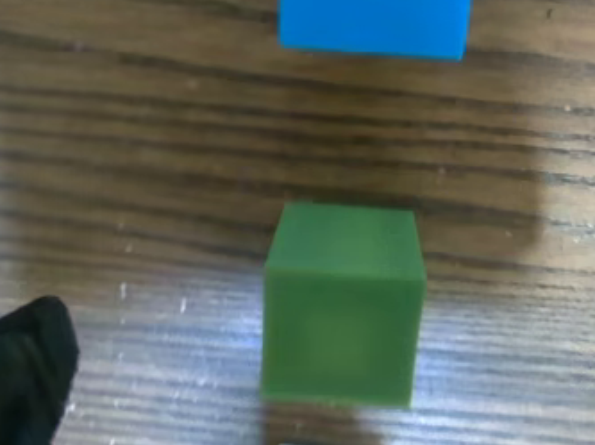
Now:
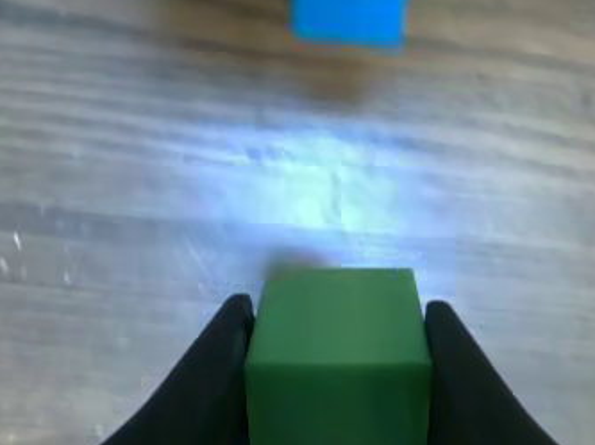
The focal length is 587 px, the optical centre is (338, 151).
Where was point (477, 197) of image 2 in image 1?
[574, 289]
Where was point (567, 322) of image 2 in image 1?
out of view
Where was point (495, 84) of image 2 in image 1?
out of view
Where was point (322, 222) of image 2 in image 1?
hidden
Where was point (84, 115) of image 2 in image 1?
out of view
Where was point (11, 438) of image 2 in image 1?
out of view
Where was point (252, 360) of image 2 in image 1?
on the gripper
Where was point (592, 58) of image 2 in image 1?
out of view
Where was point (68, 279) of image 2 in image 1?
out of view
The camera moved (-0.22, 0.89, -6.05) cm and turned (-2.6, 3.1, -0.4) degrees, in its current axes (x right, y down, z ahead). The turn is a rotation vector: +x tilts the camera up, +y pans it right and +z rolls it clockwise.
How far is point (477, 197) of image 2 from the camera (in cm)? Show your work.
Same point in image 1: (574, 289)
Lens distortion: small
Without the rotation = (574, 289) rotated by (2.6, -3.1, 0.4) degrees = (535, 260)
Disparity in y = 260 - 197 = 63 px
Pixels from centre = 260 - 151 = 109 px
Depth = (focal length * move down - pixels from centre * move ahead) / disparity = (587 * 0.89 - 109 * (-6.05)) / 63 = (522.43 - (-659.45)) / 63 = 1181.88 / 63 = 18.8 cm
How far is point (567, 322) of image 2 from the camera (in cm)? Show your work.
Same point in image 1: out of view, so can't triangulate
Estimated depth ~ 20.2 cm
